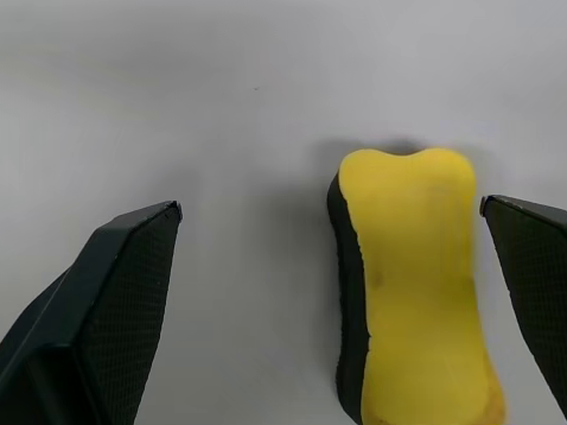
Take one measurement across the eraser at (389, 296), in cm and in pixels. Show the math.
Real size ~ 3.5 cm
Edges: (340, 299), (474, 292)
Size in pixels = sqrt((474 - 340)**2 + (299 - 292)**2) = 134 px
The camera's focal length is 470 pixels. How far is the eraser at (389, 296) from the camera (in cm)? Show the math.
Distance from the camera = focal length * real size / size in pixels = 470 * 3.5 / 134 = 12.3 cm
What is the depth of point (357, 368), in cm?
11.5
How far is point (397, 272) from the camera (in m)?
0.115
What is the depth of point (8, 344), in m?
0.059
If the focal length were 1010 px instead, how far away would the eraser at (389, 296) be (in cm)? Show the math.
Distance from the camera = focal length * real size / size in pixels = 1010 * 3.5 / 134 = 26.4 cm
